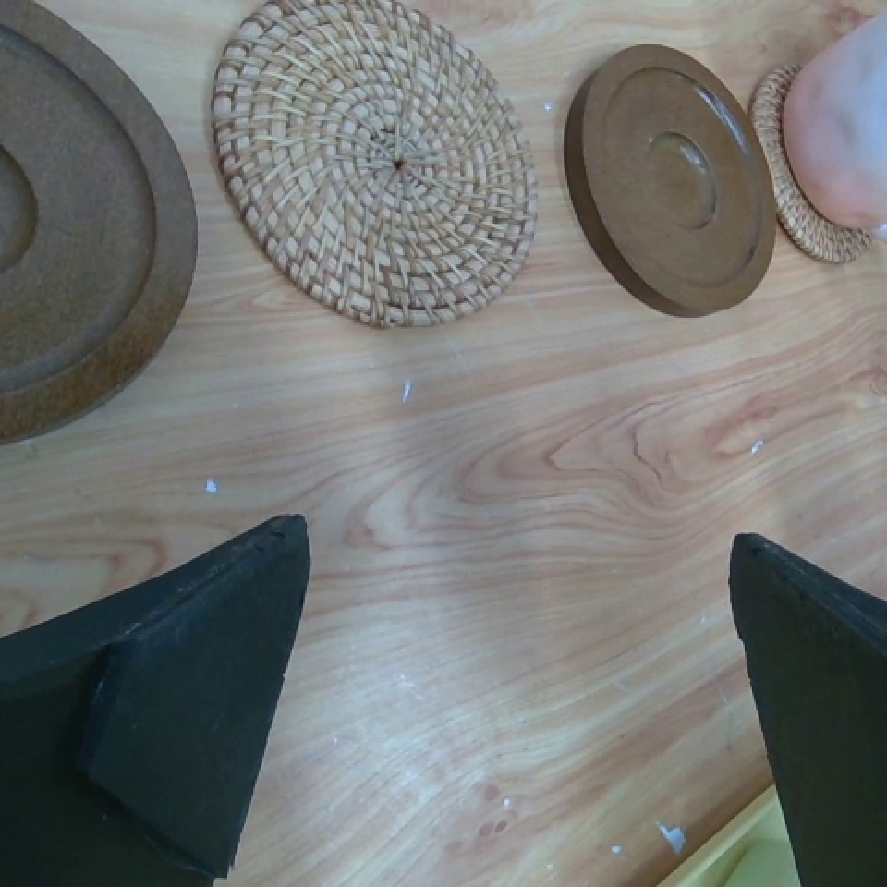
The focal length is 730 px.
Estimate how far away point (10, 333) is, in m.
0.161
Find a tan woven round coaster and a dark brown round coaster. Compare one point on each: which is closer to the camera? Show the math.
Tan woven round coaster: at (379, 170), depth ≈ 22.1 cm
Dark brown round coaster: at (666, 167), depth ≈ 29.0 cm
Depths: 22.1 < 29.0
Answer: tan woven round coaster
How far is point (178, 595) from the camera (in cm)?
9.9
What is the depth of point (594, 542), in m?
0.259
